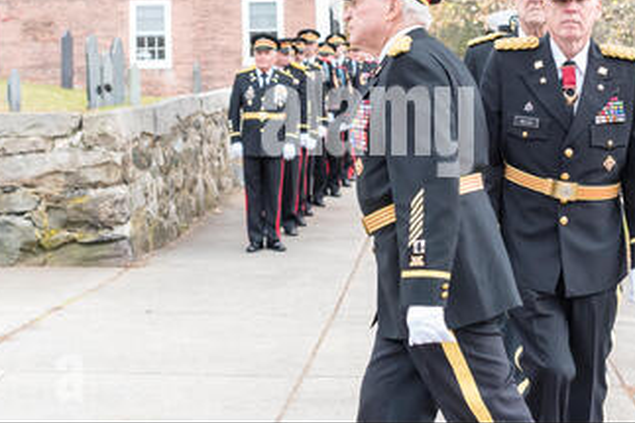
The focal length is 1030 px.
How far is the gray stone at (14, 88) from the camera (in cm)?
911.7
